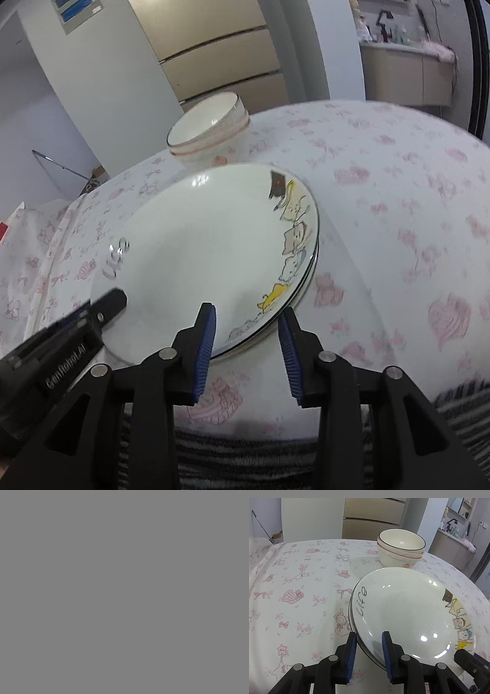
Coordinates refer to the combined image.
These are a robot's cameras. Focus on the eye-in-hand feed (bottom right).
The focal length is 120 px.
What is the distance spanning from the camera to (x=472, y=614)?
0.812 feet

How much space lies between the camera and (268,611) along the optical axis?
15.6 centimetres

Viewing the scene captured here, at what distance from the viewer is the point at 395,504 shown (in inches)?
31.94

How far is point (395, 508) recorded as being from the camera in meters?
0.839

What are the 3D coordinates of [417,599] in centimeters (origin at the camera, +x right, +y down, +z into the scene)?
(8.7, 0.6, 20.3)

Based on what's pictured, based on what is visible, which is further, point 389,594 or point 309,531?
point 309,531

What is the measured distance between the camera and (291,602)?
0.181 metres

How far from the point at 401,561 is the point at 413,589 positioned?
75 millimetres

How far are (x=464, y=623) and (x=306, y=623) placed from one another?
256mm

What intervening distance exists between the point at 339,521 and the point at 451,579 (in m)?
1.470

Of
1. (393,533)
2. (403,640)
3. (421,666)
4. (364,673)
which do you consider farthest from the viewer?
(393,533)

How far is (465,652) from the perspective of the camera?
0.092 m

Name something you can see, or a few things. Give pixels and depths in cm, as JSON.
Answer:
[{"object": "top plate", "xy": [405, 613], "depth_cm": 18.7}, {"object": "table", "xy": [291, 582], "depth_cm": 21.6}, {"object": "nested bowls", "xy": [400, 549], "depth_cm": 23.0}]

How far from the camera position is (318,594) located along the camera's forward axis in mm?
206

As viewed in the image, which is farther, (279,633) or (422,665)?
(279,633)

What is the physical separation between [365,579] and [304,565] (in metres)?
0.187

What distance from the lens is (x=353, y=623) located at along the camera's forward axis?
12.5cm

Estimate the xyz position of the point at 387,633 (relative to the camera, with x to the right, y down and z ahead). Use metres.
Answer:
(0.017, 0.036, 0.109)
